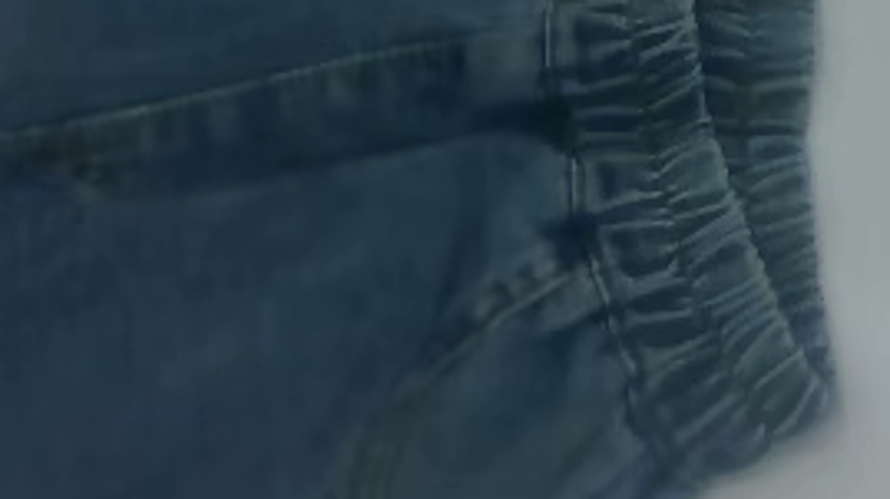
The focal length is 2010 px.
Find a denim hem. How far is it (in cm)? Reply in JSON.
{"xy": [683, 41], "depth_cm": 56.0}
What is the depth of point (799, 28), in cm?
56.5
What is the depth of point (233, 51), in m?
0.583
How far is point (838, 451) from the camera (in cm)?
48.8
